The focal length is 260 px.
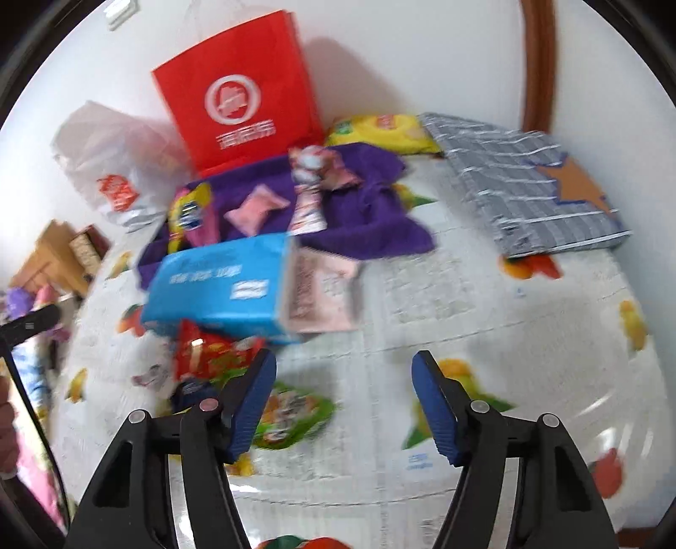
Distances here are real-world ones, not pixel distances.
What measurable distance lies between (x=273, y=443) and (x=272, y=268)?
12.8 cm

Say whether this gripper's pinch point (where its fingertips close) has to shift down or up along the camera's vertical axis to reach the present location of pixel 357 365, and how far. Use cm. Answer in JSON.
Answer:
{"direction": "down", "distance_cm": 2.5}

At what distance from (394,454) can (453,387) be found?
106mm

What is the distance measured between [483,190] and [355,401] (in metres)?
0.25

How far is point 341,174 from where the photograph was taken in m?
0.30

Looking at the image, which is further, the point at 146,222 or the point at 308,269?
the point at 146,222

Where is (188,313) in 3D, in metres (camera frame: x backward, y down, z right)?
(-0.184, 0.022, -0.126)

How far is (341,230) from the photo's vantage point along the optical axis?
240mm

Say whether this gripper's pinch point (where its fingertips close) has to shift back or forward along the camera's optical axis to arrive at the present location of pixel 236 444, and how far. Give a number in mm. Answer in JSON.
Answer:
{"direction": "back", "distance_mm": 65}

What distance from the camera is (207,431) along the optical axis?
0.06 metres

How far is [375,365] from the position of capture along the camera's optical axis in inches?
7.71

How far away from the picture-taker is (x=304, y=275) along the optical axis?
22.0 centimetres

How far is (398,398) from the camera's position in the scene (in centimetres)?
17.7

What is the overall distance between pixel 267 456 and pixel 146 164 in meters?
0.47

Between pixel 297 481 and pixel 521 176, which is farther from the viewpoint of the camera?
pixel 521 176

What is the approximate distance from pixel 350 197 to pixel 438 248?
129 millimetres

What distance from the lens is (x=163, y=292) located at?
20.0 centimetres

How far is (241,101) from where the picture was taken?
0.953 ft

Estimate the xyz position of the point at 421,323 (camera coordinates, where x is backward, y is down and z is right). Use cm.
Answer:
(-21.0, 3.0, 6.6)

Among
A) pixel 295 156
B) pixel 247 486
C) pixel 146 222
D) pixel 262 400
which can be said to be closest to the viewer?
pixel 262 400

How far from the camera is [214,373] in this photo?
0.18 meters

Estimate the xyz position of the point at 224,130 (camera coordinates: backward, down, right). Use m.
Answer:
(-0.327, -0.250, -0.189)

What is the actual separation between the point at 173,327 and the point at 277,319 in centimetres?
10.8

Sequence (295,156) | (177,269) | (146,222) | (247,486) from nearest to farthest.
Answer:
(247,486) < (177,269) < (295,156) < (146,222)

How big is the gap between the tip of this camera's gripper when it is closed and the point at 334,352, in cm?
8.1

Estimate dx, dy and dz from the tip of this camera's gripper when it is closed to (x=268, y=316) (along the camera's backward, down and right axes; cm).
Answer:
(-4.5, -1.6, -5.3)

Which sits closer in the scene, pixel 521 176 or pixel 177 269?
pixel 177 269
